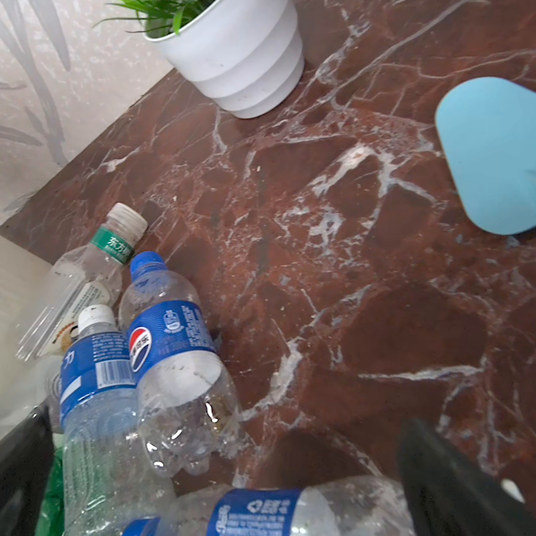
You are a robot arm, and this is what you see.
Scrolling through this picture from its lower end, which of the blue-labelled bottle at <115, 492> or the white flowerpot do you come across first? The blue-labelled bottle.
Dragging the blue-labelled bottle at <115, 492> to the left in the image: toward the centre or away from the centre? Away from the centre.
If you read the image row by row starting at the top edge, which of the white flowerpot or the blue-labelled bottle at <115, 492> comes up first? The white flowerpot.
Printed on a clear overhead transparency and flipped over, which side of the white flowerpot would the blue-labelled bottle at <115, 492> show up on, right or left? Right.
